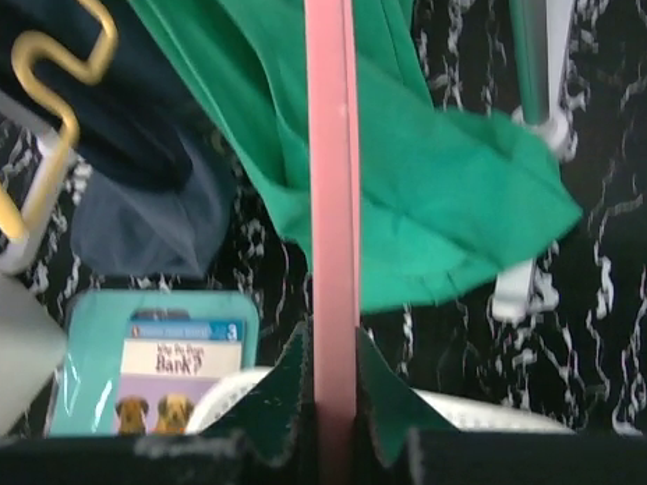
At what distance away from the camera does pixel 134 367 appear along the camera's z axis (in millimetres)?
618

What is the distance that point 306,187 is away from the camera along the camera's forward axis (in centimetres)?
37.1

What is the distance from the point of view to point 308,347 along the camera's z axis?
123 mm

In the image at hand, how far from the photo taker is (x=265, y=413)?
3.40 inches

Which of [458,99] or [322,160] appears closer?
[322,160]

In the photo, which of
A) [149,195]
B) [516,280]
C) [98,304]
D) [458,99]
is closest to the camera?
[149,195]

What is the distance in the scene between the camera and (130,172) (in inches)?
15.94

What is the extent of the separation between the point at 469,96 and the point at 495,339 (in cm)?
26.3

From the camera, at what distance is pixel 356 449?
0.09 metres

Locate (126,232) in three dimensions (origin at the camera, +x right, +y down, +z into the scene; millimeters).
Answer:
(-217, -11, 609)

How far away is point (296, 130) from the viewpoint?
36.1 centimetres

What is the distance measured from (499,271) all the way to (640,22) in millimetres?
308

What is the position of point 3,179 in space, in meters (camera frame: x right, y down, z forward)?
(-0.458, -0.090, 0.795)

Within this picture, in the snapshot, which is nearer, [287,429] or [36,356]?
[287,429]

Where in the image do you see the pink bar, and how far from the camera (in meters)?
(333,135), 0.087 meters

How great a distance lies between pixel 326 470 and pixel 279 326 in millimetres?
497

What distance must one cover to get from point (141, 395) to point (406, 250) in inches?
13.34

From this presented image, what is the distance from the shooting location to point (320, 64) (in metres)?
0.09
